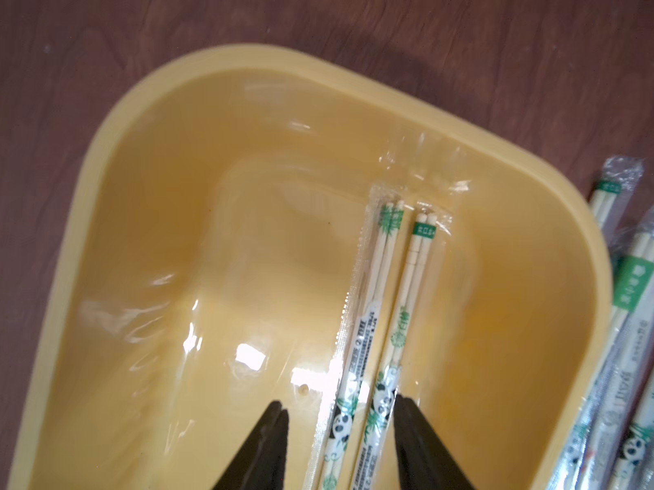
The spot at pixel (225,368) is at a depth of 5.8 in.
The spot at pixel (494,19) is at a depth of 5.1 in.
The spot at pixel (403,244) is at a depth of 5.6 in.
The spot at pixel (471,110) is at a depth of 5.3 in.
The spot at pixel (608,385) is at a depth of 6.1 in.
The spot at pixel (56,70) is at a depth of 5.2 in.
